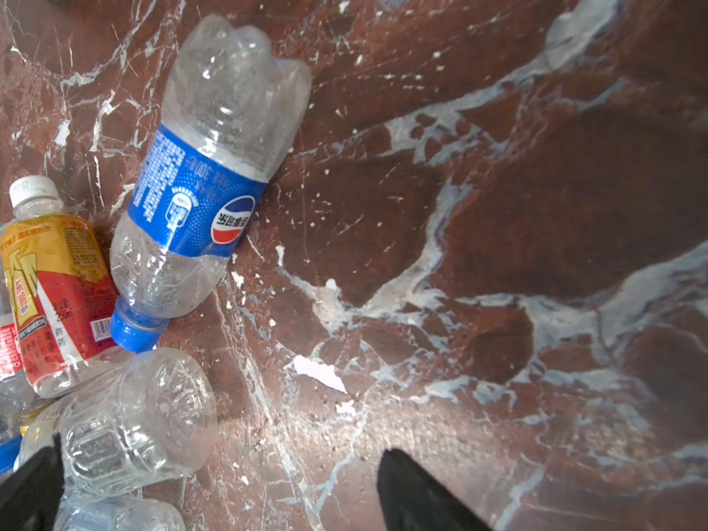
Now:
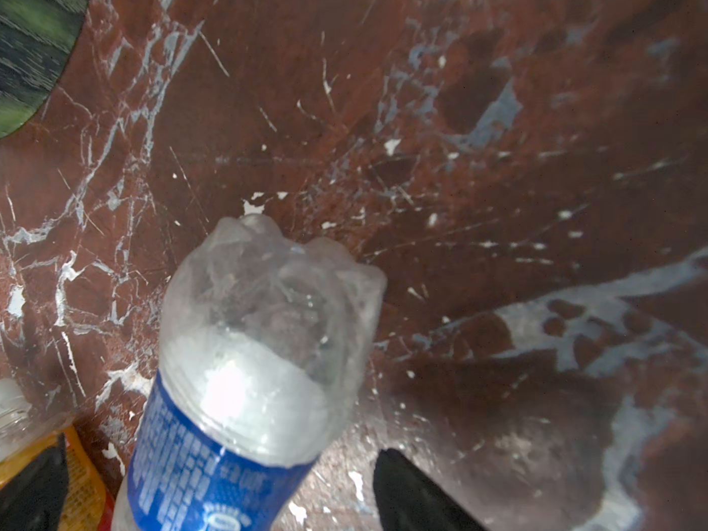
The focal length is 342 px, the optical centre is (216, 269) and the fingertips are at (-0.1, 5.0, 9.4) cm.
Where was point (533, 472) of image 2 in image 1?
[386, 234]
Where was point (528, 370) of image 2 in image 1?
[397, 164]
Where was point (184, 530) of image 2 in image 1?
[158, 210]
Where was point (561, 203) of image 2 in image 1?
[435, 47]
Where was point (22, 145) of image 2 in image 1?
[87, 5]
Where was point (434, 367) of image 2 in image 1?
[342, 166]
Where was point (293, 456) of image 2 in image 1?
[230, 162]
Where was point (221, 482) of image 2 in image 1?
[184, 170]
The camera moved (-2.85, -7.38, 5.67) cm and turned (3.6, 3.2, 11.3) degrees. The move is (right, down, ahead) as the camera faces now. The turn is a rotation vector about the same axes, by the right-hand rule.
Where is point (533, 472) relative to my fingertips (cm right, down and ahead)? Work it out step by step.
Same point in image 1: (386, 234)
Lens distortion: small
Corrected for the turn = (386, 234) rotated by (-3.6, -3.2, -11.3) degrees = (354, 226)
Shift in y = 226 - 472 = -246 px
Pixels from centre = 226 - 269 = -43 px
Depth = (focal length * move down - pixels from centre * move ahead) / shift = (342 * (-7.38) - (-43) * 5.67) / (-246) = (-2523.96 - (-243.81)) / (-246) = -2280.15 / (-246) = 9.3 cm
Right of the camera ≈ 8.7 cm
Down from the camera ≈ 5.2 cm
Offset = (right, down, depth) - fingertips = (8.7, 5.2, 9.3) - (-0.1, 5.0, 9.4) = (8.8, 0.2, -0.1) cm
Between the fingers? no
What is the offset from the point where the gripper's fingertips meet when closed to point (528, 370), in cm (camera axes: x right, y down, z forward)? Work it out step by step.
Same point in image 1: (397, 164)
Lens distortion: small
Corrected for the turn = (397, 164) rotated by (-3.6, -3.2, -11.3) degrees = (349, 159)
Shift in y = 159 - 370 = -211 px
Pixels from centre = 159 - 269 = -110 px
Depth = (focal length * move down - pixels from centre * move ahead) / shift = (342 * (-7.38) - (-110) * 5.67) / (-211) = (-2523.96 - (-623.7)) / (-211) = -1900.26 / (-211) = 9.0 cm
Right of the camera ≈ 8.3 cm
Down from the camera ≈ 2.5 cm
Offset = (right, down, depth) - fingertips = (8.3, 2.5, 9.0) - (-0.1, 5.0, 9.4) = (8.4, -2.5, -0.4) cm
Between the fingers? no
